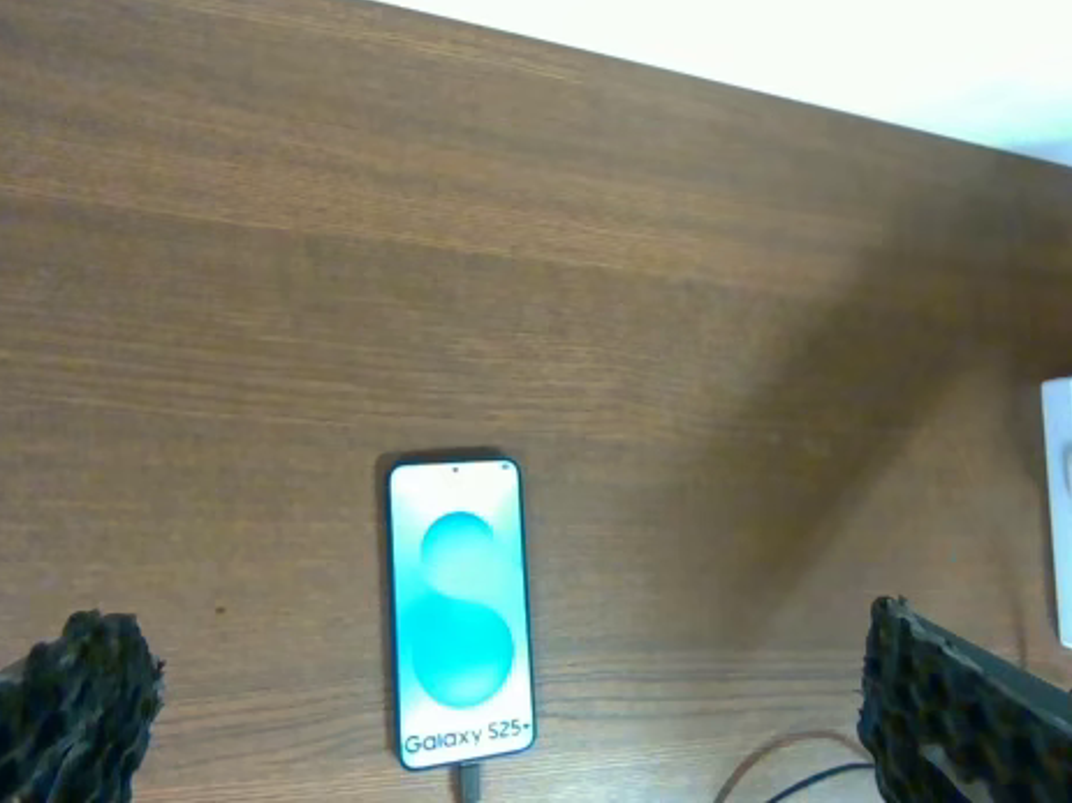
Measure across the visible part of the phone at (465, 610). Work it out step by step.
Actual size ≈ 7.5 cm
Edges: (393, 614), (529, 607)
Size in the image = √((529 - 393)² + (614 - 607)²) = 136 px
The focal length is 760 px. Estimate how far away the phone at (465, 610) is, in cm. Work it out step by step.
Depth = focal length · actual size / size in the image = 760 · 7.5 / 136 = 41.9 cm
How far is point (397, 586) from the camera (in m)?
0.395
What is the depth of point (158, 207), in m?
0.389
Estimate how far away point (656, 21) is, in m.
0.465
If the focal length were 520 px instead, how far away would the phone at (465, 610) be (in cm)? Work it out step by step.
Depth = focal length · actual size / size in the image = 520 · 7.5 / 136 = 28.7 cm
